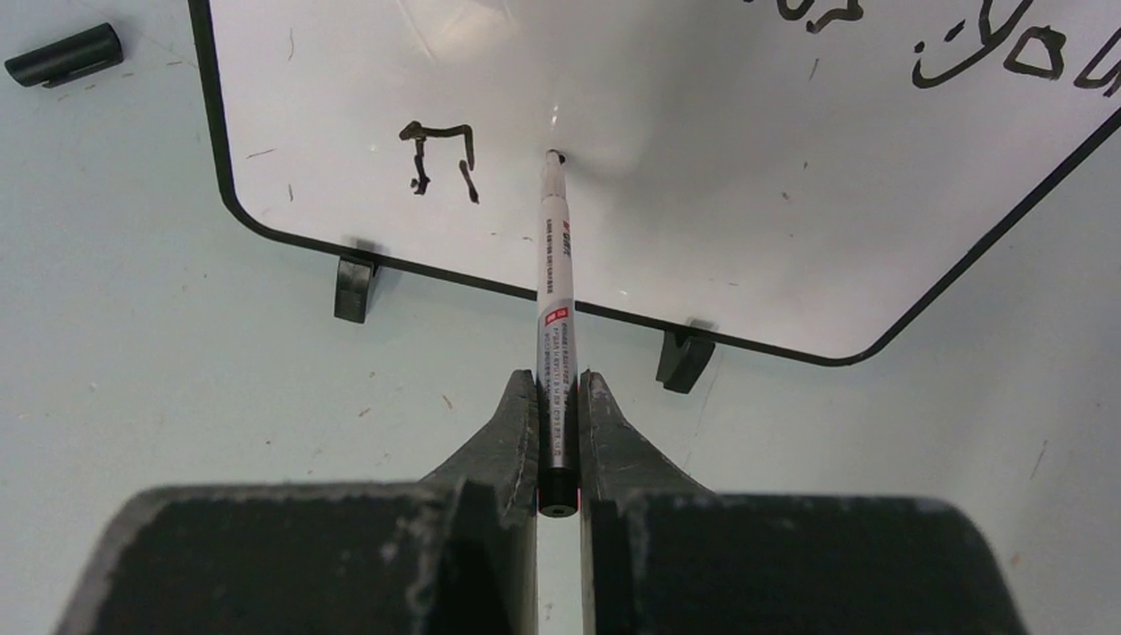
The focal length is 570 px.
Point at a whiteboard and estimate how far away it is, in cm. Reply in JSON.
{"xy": [811, 144], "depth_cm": 19.6}
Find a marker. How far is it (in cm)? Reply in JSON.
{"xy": [558, 390], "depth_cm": 12.3}
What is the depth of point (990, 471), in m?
0.318
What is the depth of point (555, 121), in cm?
19.2
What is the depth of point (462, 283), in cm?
24.8
